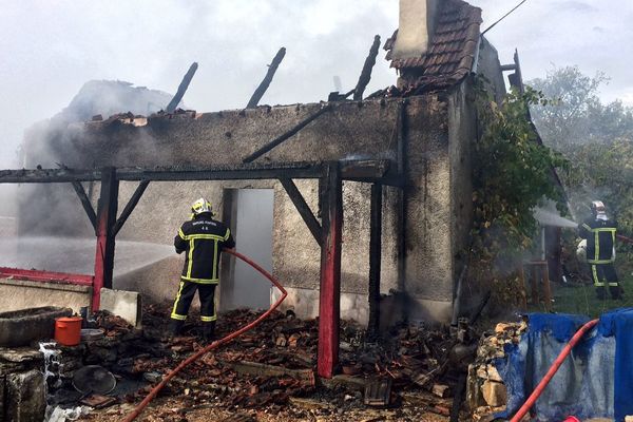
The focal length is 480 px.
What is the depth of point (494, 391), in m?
4.27
